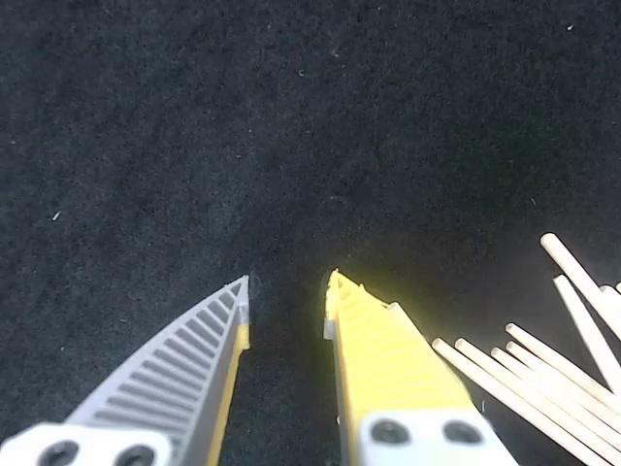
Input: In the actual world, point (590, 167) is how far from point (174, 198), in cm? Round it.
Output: 15 centimetres.
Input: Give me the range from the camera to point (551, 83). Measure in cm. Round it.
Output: 16 centimetres.
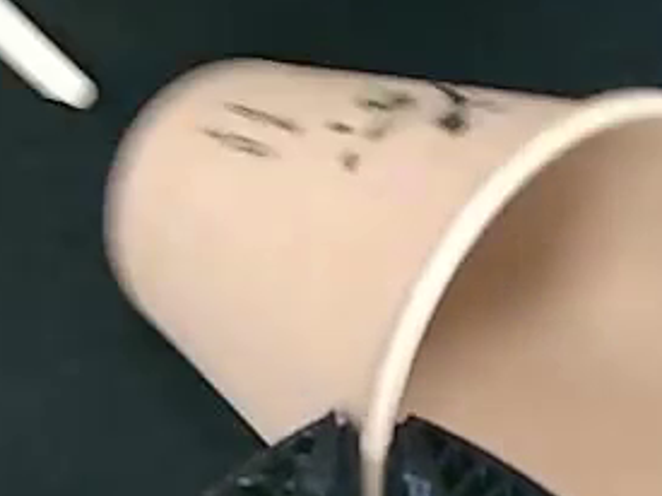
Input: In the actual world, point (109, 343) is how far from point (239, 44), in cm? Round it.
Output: 6 centimetres.
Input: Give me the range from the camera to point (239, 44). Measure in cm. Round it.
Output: 20 centimetres.
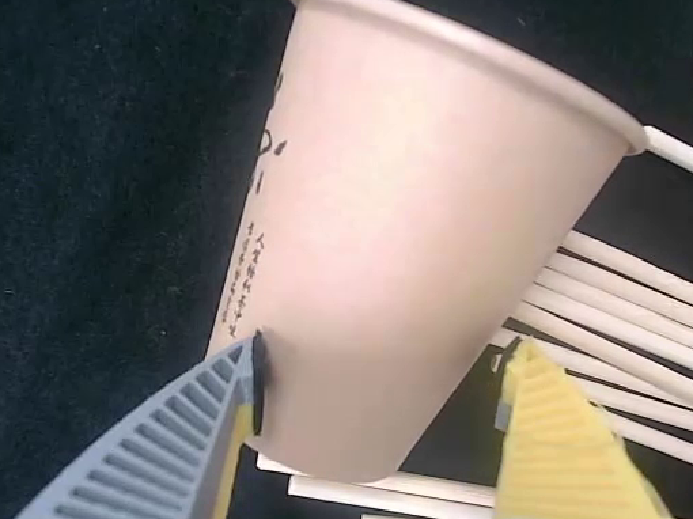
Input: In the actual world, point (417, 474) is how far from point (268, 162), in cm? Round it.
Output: 11 centimetres.
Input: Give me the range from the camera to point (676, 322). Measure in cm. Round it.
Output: 18 centimetres.
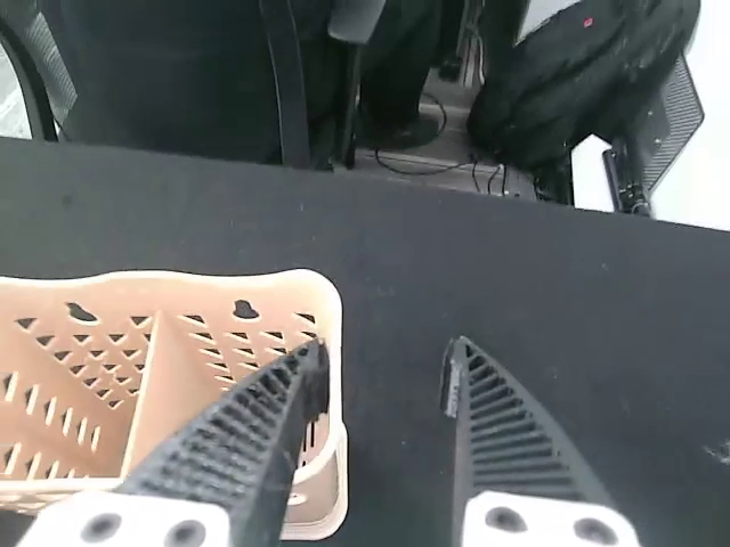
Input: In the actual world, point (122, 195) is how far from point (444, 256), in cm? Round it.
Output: 25 centimetres.
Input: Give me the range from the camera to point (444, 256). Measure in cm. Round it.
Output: 36 centimetres.
